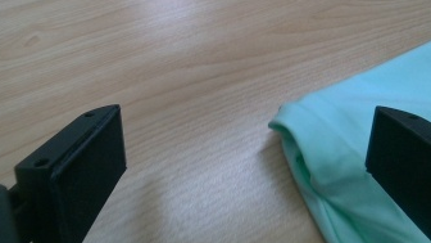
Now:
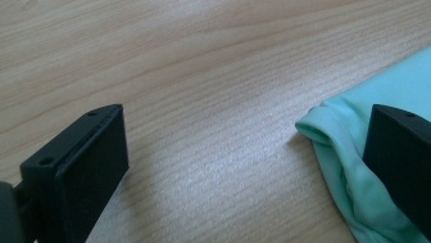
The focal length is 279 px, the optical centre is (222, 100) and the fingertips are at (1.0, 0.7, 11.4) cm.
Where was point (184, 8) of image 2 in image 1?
[169, 46]
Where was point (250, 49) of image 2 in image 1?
[225, 82]
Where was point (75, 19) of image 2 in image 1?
[73, 55]
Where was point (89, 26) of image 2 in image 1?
[85, 61]
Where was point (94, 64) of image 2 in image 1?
[89, 94]
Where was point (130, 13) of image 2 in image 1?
[122, 50]
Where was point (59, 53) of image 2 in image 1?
[58, 84]
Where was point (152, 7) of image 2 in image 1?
[141, 45]
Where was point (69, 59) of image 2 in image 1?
[68, 90]
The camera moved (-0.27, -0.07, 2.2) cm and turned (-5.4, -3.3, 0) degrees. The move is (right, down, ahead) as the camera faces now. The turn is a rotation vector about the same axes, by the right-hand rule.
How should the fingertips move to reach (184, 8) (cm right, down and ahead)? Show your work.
In image 1: (169, 46)
Lens distortion: small
Corrected for the turn = (169, 46) rotated by (5.4, 3.3, 0) degrees = (184, 19)
Parallax in y = 19 - 8 = 11 px
Pixels from centre = 19 - 100 = -81 px
Depth = (focal length × move down - pixels from centre × move ahead) / parallax = (279 × (-0.07) - (-81) × 2.2) / 11 = (-19.53 - (-178.2)) / 11 = 158.67 / 11 = 14.4 cm
Right of the camera = (x - centre x) × depth / focal length = (184 - 222) × 14.4 / 279 = -2.0 cm
Down from the camera = (y - centre y) × depth / focal length = (8 - 100) × 14.4 / 279 = -4.7 cm
From the fingertips = (right, down, depth) - fingertips = (-2.0, -4.7, 14.4) - (1.0, 0.7, 11.4) = (-3.0, -5.4, 3.0) cm
Would closing now pinch that exact spot? no
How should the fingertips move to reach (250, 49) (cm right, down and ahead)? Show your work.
In image 1: (225, 82)
Lens distortion: small
Corrected for the turn = (225, 82) rotated by (5.4, 3.3, 0) degrees = (241, 55)
Parallax in x = 241 - 250 = -9 px, too small to triangulate
Depth ≈ 12.7 cm
Right of the camera = (x - centre x) × depth / focal length = (250 - 222) × 12.7 / 279 = 1.3 cm
Down from the camera = (y - centre y) × depth / focal length = (49 - 100) × 12.7 / 279 = -2.3 cm
From the fingertips = (right, down, depth) - fingertips = (1.3, -2.3, 12.7) - (1.0, 0.7, 11.4) = (0.3, -3.0, 1.3) cm
Would closing now pinch that exact spot? no
